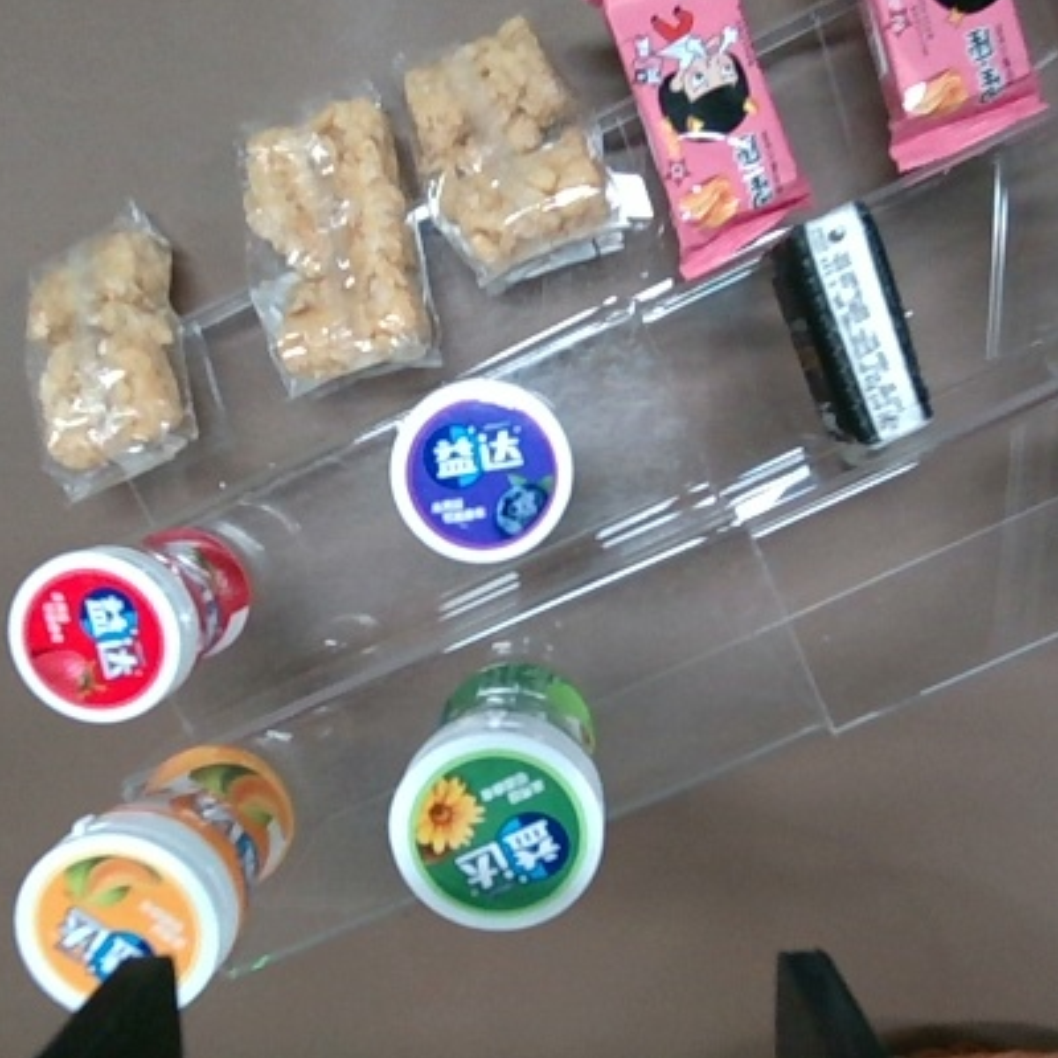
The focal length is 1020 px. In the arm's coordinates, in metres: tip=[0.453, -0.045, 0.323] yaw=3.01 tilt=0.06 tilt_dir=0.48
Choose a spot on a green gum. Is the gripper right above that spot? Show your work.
Green gum: pixel (501, 818)
Where the gripper would land: (534, 759)
Offset right in the image ≈ -0.009 m
Offset up in the image ≈ -0.015 m
Image right, in the arm's axes = (cos(yaw), sin(yaw)) = (cos(3.01), sin(3.01)) = (-0.991, 0.131)
Image up, in the arm's axes = (-sin(yaw), cos(yaw)) = (-0.131, -0.991)
Move = offset right × image right + offset up × image up = -0.009 × (-0.991, 0.131) + (-0.015) × (-0.131, -0.991) = (0.011, 0.014) m
Goal = tip + move = (0.453, -0.045) + (0.011, 0.014) = (0.464, -0.031) m
Length of the move = √(0.011² + 0.014²) = 0.018 m
Lined up (within 0.02 m)? 0.018 < 0.02, so yes
